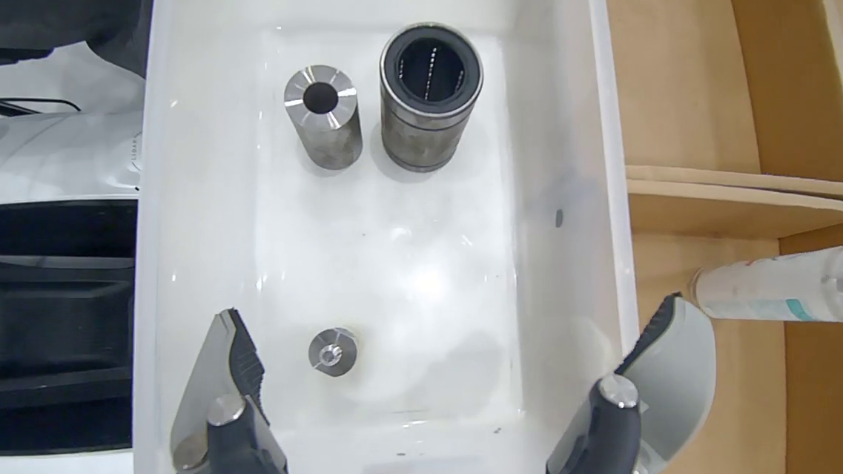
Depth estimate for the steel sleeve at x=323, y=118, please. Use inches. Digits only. 7.3
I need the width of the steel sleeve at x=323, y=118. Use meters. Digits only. 0.037
